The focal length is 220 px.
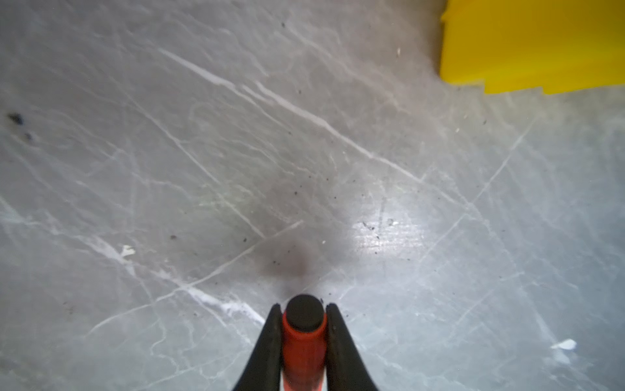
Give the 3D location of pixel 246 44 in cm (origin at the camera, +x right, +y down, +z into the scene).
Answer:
(-2.5, -5.7, 8.9)

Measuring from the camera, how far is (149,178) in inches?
4.05

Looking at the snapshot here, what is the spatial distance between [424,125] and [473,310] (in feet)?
0.333

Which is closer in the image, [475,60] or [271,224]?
[475,60]

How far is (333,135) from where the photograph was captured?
0.098 m

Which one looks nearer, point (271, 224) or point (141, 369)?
point (271, 224)

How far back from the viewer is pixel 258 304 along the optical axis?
4.76 inches

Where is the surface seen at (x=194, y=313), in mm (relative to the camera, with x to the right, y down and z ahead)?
(-64, 63, 122)

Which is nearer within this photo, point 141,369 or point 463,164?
point 463,164

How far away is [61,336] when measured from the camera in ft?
0.413

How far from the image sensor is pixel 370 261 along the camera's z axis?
114 mm

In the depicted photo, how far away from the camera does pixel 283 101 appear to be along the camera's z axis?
9.5 cm

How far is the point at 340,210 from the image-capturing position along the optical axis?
0.107m

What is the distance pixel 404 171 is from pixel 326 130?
0.041 metres

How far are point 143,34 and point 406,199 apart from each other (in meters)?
0.131

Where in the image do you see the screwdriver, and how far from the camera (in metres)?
[304,339], 0.072 metres

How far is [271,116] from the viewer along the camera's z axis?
3.78 inches

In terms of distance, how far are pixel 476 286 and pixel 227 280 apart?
0.135m
